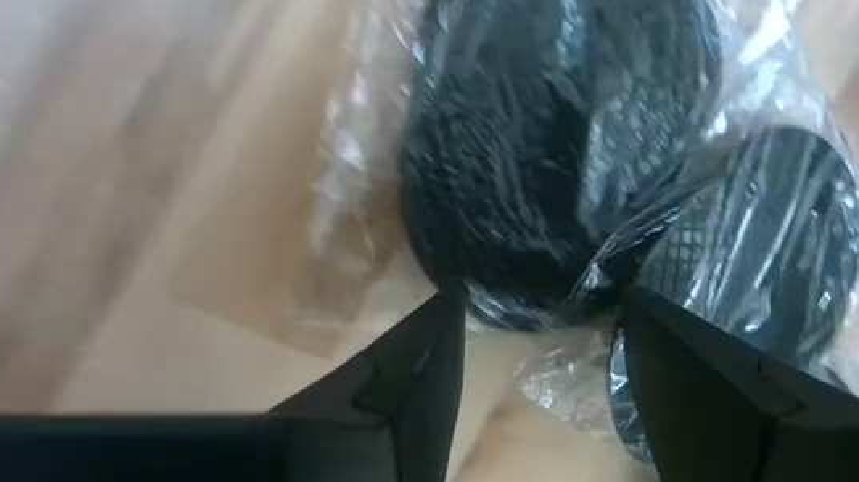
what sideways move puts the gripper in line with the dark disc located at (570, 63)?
Right by 5 mm

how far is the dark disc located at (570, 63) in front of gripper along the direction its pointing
26 mm

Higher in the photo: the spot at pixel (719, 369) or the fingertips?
The fingertips

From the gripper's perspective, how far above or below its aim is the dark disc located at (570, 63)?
Up by 47 mm

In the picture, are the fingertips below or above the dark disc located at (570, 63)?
Below

